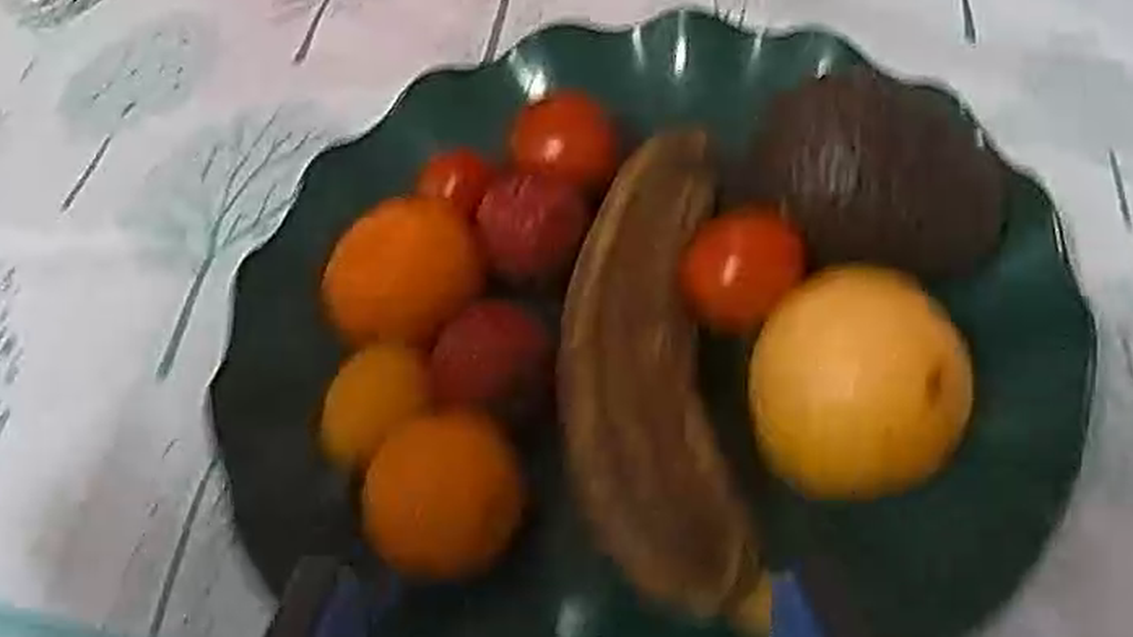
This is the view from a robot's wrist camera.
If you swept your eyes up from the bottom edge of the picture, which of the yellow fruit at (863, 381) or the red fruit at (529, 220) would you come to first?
The yellow fruit.
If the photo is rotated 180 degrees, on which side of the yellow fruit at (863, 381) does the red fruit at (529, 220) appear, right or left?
Right.
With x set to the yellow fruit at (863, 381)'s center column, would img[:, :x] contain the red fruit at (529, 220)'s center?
Yes.
